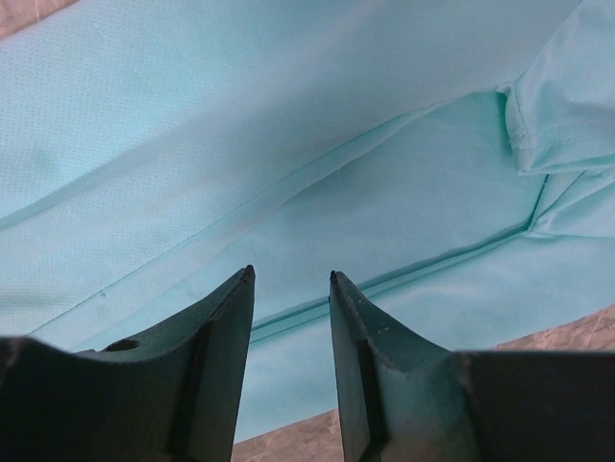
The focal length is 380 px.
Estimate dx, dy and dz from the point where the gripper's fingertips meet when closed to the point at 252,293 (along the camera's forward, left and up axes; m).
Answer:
(-0.007, 0.014, -0.005)

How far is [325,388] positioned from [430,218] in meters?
0.125

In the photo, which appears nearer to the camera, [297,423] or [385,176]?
[385,176]

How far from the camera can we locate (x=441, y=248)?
20.9cm

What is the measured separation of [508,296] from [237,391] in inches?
7.38

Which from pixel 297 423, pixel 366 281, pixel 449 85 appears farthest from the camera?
pixel 297 423

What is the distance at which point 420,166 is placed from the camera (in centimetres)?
18.6

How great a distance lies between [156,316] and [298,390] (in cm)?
10.0

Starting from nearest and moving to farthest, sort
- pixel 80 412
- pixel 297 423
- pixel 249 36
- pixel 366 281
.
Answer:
pixel 80 412
pixel 249 36
pixel 366 281
pixel 297 423

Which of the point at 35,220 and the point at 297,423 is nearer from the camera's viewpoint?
the point at 35,220

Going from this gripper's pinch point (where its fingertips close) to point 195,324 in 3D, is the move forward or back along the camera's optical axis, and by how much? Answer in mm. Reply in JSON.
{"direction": "back", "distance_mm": 61}

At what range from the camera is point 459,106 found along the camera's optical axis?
17.7cm

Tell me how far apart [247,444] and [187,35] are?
9.49 inches

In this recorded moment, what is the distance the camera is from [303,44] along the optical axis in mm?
155

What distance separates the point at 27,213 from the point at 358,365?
0.167 m

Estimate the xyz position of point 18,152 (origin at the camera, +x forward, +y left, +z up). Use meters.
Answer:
(0.154, 0.119, 0.033)

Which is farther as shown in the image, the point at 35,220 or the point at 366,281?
the point at 366,281

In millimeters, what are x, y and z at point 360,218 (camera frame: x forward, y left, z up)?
(193, -28, 8)

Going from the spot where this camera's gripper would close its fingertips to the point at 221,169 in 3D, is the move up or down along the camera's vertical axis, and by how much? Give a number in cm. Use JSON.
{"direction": "up", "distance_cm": 4.7}

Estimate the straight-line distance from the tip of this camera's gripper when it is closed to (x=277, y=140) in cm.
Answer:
6.3

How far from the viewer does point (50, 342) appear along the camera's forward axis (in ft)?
0.632

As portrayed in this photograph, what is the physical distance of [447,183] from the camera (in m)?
0.193

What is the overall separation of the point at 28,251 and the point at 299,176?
130 mm

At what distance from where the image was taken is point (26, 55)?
5.55 inches

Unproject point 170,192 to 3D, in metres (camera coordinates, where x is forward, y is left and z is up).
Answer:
(0.171, 0.062, 0.019)

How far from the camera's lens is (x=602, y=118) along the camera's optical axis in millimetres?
190

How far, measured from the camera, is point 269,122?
0.166 metres
